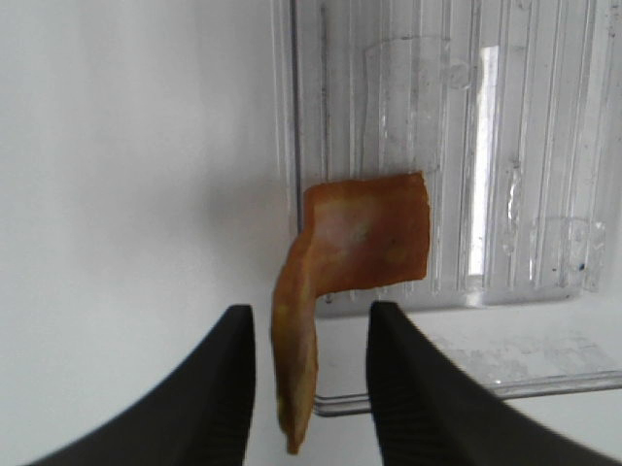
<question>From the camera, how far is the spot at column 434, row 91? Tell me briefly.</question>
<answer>Along the camera's viewing axis, the spot at column 434, row 91 is 7 inches out.</answer>
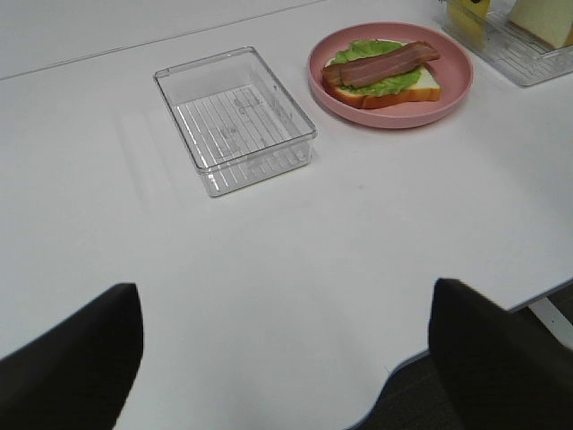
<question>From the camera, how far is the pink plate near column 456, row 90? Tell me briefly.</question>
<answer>Along the camera's viewing axis, the pink plate near column 456, row 90 is 22 inches out.</answer>
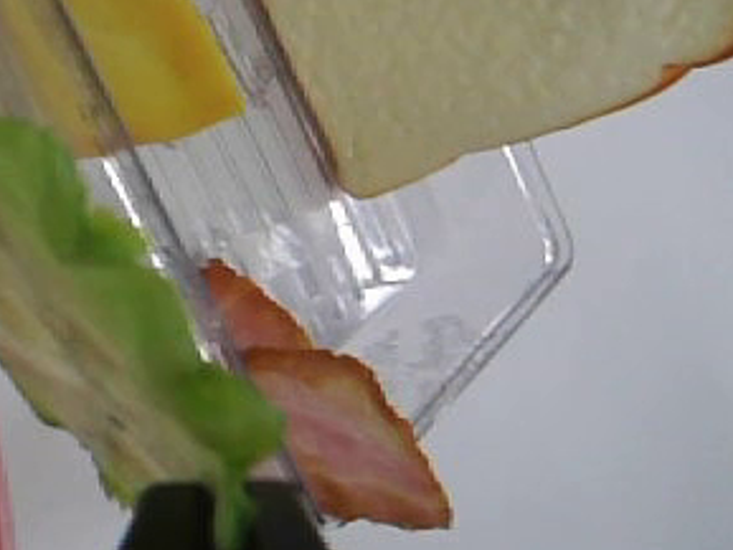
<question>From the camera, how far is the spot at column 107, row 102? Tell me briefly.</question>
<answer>Along the camera's viewing axis, the spot at column 107, row 102 is 10 inches out.</answer>
